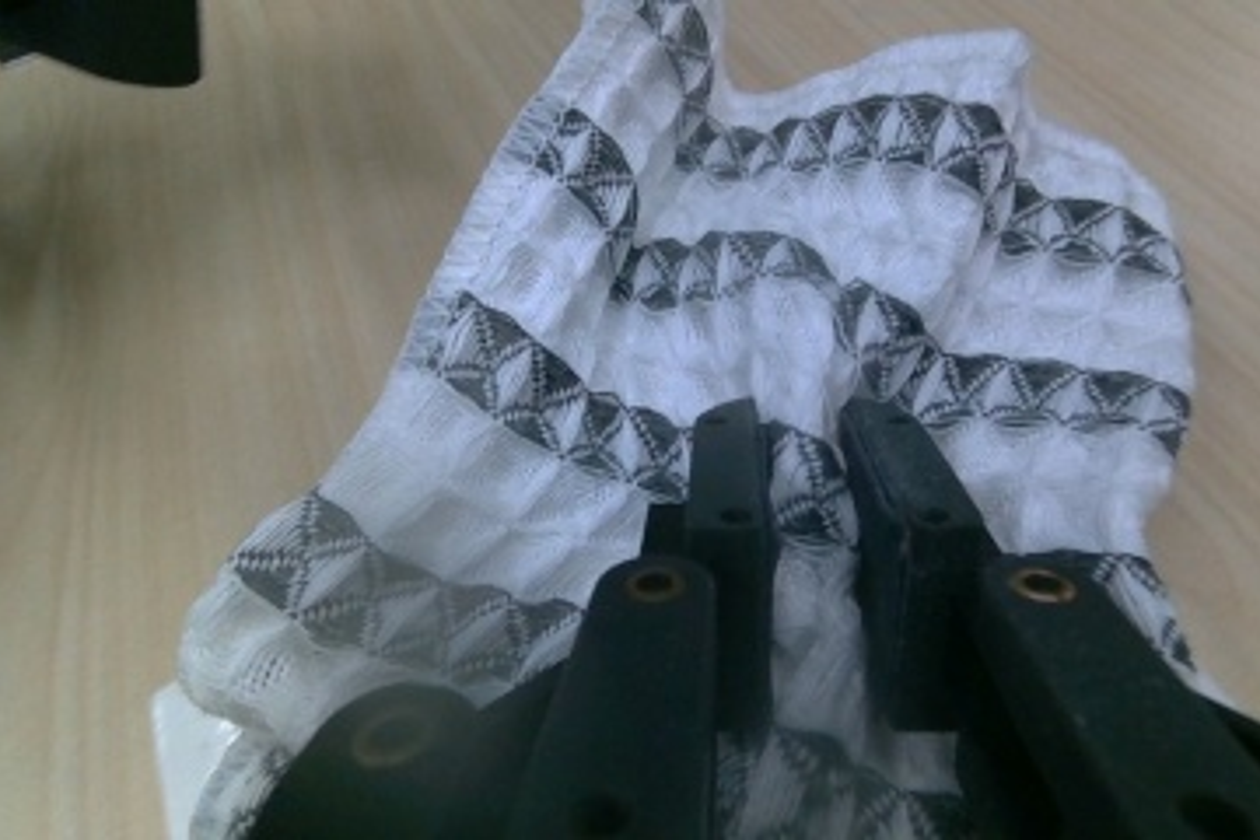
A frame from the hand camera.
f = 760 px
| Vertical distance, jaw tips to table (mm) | 20 |
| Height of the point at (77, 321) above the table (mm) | 0 |
